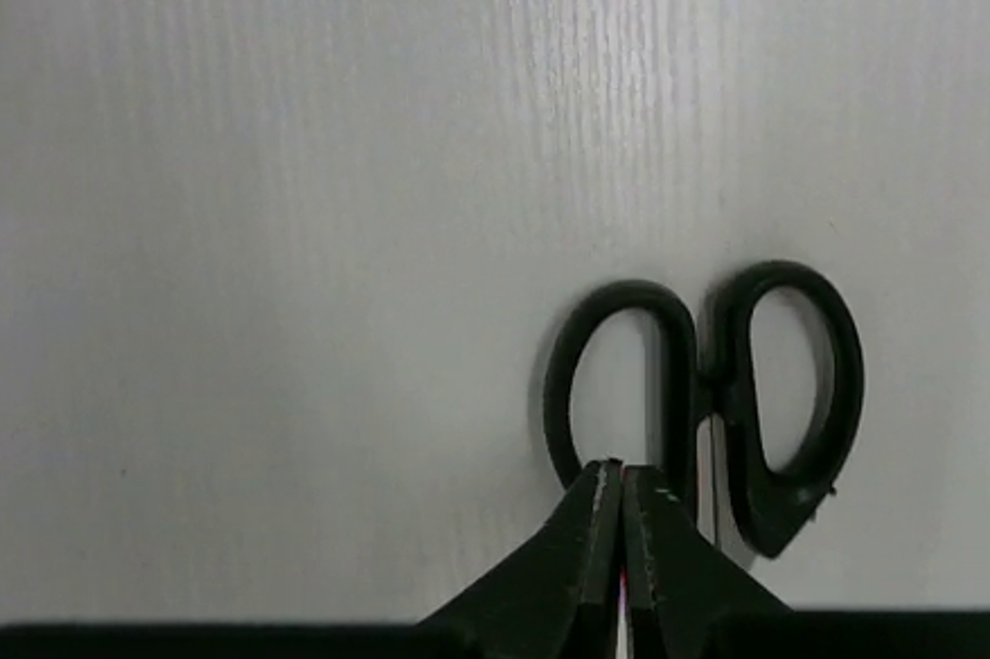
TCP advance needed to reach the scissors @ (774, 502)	15 mm
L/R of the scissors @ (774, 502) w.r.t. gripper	right
